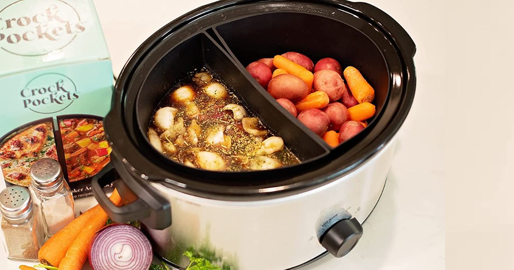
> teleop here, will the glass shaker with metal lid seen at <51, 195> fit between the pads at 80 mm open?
yes
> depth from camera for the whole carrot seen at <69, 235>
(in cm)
Roughly 102.5 cm from the viewpoint.
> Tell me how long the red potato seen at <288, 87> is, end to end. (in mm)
It comes to about 53 mm.
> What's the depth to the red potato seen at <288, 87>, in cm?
About 105.4 cm.
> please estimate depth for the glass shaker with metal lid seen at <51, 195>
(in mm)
About 1003 mm from the camera.
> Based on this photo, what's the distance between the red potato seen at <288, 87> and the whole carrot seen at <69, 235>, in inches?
The distance is about 12.8 in.
